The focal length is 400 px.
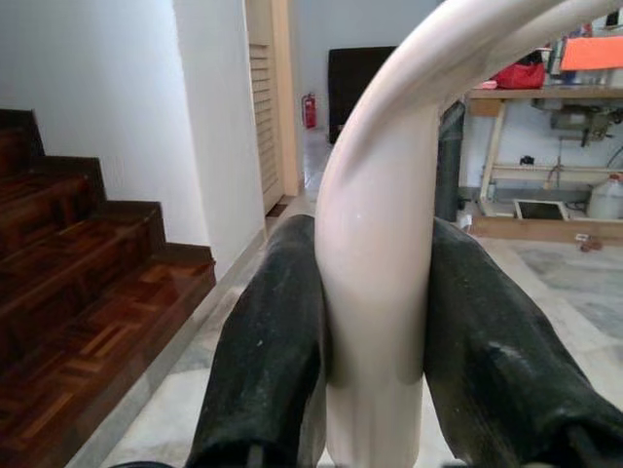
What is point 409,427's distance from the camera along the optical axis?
83 millimetres

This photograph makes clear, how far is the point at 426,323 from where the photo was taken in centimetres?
7.3

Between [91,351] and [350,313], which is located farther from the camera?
[91,351]

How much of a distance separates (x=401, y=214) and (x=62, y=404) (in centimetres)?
101.4

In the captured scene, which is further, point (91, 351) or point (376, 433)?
point (91, 351)

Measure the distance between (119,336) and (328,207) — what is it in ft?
3.591

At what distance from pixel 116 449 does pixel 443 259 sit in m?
1.090

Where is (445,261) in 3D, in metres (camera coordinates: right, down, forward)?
(0.024, 0.007, 0.071)

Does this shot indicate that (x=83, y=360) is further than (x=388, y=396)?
Yes

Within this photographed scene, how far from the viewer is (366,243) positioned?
2.48 inches

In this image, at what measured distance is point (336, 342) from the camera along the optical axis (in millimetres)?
72

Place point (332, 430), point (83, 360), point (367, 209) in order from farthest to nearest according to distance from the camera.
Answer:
1. point (83, 360)
2. point (332, 430)
3. point (367, 209)

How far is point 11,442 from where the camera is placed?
770 mm

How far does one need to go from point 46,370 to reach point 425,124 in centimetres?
110.3

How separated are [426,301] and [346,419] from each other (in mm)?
31

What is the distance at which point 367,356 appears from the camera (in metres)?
0.071

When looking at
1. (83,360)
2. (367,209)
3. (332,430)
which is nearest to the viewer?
(367,209)

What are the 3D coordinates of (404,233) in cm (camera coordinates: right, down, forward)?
(1.4, 0.1, 6.3)

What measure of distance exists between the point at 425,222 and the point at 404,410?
41mm

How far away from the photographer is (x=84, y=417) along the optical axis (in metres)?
0.822

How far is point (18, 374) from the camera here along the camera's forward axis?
882 mm

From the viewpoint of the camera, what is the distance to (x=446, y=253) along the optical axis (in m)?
0.072

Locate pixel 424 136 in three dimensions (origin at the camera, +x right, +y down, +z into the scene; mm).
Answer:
(17, -14, 61)
